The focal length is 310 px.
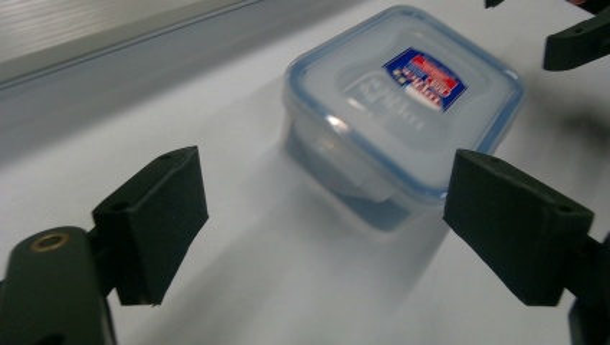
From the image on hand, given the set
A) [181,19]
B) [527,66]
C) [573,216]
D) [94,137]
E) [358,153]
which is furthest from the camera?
[527,66]

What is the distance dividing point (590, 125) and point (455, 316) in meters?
0.241

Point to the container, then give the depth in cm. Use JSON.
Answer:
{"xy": [403, 108], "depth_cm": 13.6}

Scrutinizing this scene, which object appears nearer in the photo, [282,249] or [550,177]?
[282,249]

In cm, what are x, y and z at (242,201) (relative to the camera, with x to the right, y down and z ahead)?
(-3.0, 1.4, 15.2)

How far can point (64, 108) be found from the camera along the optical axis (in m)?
0.157

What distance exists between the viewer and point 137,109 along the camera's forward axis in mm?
166

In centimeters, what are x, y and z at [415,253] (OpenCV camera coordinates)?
(5.6, 4.1, 15.8)

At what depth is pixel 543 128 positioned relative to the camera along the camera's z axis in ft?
0.817

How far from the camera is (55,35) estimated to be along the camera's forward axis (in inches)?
6.45

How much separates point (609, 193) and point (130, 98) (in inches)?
12.79

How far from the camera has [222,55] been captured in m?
0.206

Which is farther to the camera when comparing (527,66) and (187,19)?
(527,66)

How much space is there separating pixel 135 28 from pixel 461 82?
7.37 inches

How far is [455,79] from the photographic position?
15.7 centimetres

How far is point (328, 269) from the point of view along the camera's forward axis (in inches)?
5.64

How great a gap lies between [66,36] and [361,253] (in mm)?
192

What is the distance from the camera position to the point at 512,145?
22.7 centimetres
